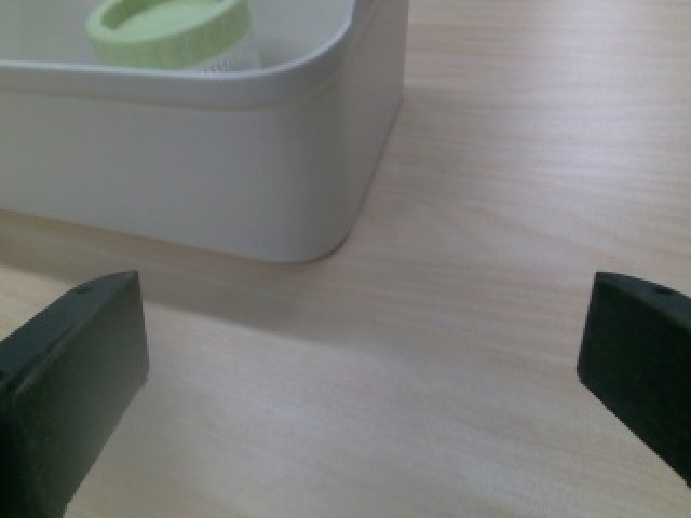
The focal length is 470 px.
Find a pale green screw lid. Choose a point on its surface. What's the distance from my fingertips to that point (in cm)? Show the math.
Where the fingertips would meet: at (355, 286), depth ~ 11.2 cm
Pale green screw lid: at (150, 33), depth ~ 20.7 cm
Forward = object depth - fingertip depth = 20.7 - 11.2 = 9.5 cm
Right of the fingertips ~ -8.3 cm
Down from the fingertips ~ -10.6 cm
Distance = sqrt(forward**2 + right**2 + down**2) = sqrt(9.5**2 + (-8.3)**2 + (-10.6)**2) = 16.5 cm
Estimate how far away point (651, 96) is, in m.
0.26
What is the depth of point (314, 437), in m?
0.17
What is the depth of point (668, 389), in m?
0.07
